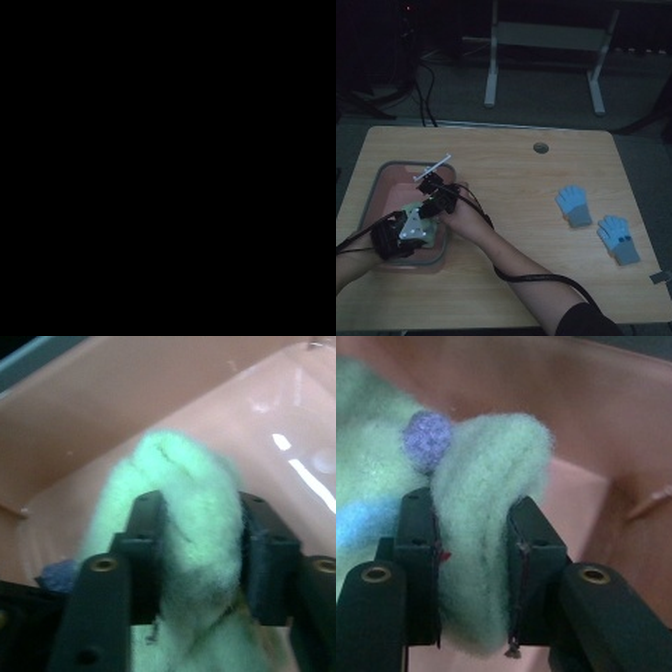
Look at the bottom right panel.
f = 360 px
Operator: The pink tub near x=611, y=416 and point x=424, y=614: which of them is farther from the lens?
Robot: pink tub near x=611, y=416
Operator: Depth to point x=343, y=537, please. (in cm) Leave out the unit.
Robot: 8.3
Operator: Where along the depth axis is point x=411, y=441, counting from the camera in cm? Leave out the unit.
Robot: 9.3
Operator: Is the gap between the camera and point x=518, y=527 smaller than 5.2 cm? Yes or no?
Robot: no
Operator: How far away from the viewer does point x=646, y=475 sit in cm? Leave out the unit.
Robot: 13.9
